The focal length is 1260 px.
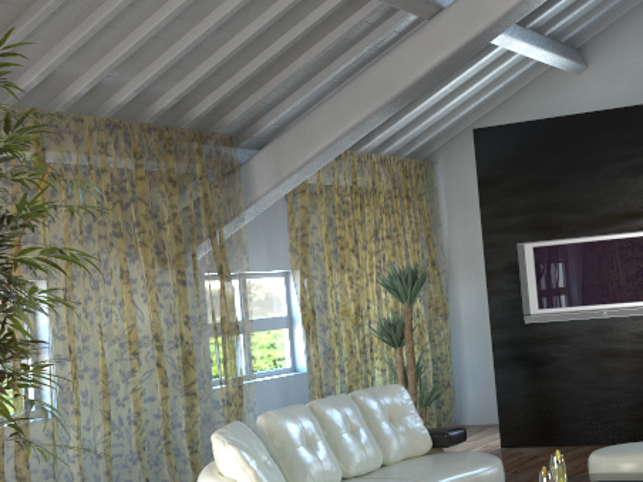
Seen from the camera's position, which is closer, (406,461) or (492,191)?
(406,461)

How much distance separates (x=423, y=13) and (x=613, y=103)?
342 centimetres

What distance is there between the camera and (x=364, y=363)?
16.8 metres

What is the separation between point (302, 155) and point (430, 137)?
2828 mm

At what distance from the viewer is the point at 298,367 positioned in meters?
11.6

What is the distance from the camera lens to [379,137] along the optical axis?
1108cm

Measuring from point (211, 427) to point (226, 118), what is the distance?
15.4 feet

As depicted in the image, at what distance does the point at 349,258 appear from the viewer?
20.5 metres

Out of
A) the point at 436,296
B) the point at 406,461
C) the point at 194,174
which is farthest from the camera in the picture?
the point at 436,296

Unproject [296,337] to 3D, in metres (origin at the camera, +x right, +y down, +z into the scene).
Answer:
(-0.22, 0.88, 11.60)

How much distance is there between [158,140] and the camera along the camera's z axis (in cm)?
1225

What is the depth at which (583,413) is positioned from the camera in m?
9.79

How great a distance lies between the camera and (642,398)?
955cm

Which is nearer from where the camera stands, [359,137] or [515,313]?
[359,137]

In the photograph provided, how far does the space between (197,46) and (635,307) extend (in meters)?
3.92

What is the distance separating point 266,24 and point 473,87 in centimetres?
342

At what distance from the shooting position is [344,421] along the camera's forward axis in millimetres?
6499

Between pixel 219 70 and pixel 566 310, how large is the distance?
336cm

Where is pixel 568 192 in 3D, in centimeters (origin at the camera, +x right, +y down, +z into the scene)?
(195, -38, 985)

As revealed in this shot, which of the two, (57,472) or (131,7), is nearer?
(131,7)

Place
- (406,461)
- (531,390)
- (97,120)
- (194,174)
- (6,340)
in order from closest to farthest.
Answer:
(6,340)
(406,461)
(531,390)
(97,120)
(194,174)

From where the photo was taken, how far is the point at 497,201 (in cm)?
1015

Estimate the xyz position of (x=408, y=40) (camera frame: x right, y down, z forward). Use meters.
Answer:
(0.61, -1.40, 8.77)
